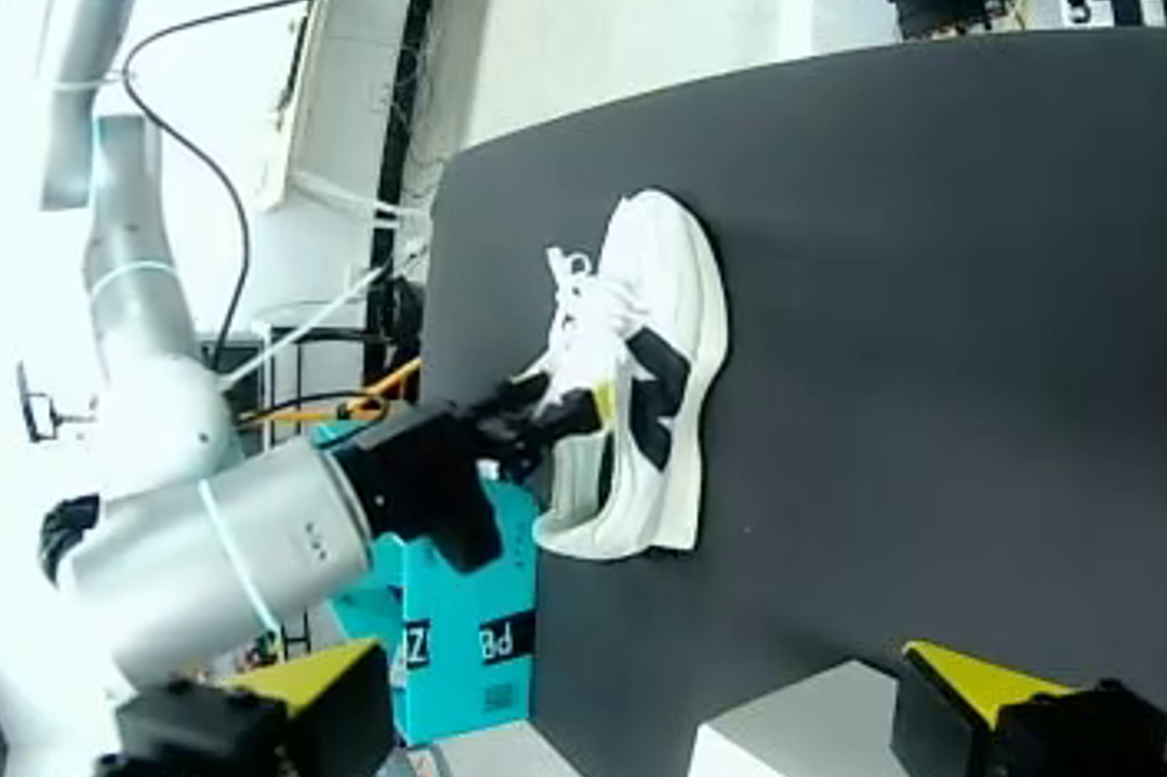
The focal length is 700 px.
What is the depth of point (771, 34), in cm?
146.2
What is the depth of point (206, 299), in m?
2.813
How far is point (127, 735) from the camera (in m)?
0.064
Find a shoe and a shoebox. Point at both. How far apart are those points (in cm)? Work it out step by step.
Shoe: at (636, 342), depth ≈ 50.3 cm
Shoebox: at (461, 633), depth ≈ 69.7 cm
Offset across the image ≈ 34.6 cm
Depth offset = 69.7 − 50.3 = 19.4 cm
Total distance = √(offset across the image² + depth offset²) = √(34.6² + 19.4²) = 39.7 cm
